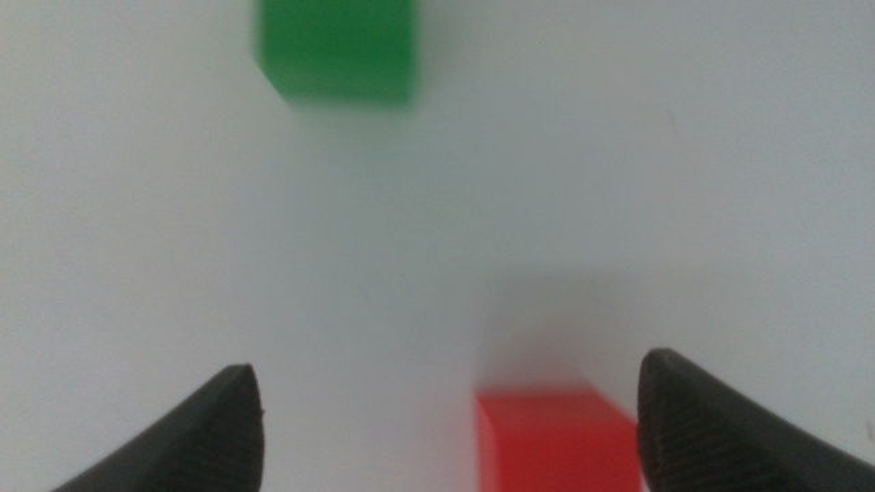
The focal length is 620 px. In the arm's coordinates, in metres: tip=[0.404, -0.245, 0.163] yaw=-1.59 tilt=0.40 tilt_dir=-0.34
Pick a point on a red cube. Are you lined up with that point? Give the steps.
Red cube: at (558, 440)
Where the gripper would land: (410, 333)
Error right in the image ≈ 0.035 m
Error up in the image ≈ -0.023 m
Image right, in the arm's axes = (cos(yaw), sin(yaw)) = (cos(-1.59), sin(-1.59)) = (-0.019, -1.000)
Image up, in the arm's axes = (-sin(yaw), cos(yaw)) = (1.000, -0.019)
Move = error right × image right + error up × image up = 0.035 × (-0.019, -1.000) + (-0.023) × (1.000, -0.019) = (-0.024, -0.035) m
New position = tip + move = (0.404, -0.245) + (-0.024, -0.035) = (0.380, -0.280) m
Length of the move = √((-0.024)² + (-0.035)²) = 0.042 m
Lined up (within 0.02 m)? 0.042 ≥ 0.02, so no
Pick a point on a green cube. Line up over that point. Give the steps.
Green cube: at (339, 51)
Where the gripper would land: (410, 333)
Error right in the image ≈ -0.022 m
Error up in the image ≈ 0.096 m
Image right, in the arm's axes = (cos(yaw), sin(yaw)) = (cos(-1.59), sin(-1.59)) = (-0.019, -1.000)
Image up, in the arm's axes = (-sin(yaw), cos(yaw)) = (1.000, -0.019)
Move = error right × image right + error up × image up = -0.022 × (-0.019, -1.000) + 0.096 × (1.000, -0.019) = (0.096, 0.020) m
New position = tip + move = (0.404, -0.245) + (0.096, 0.020) = (0.500, -0.225) m
Length of the move = √(0.096² + 0.020²) = 0.098 m
Lined up to begin with (within 0.02 m)? 0.098 ≥ 0.02, so no
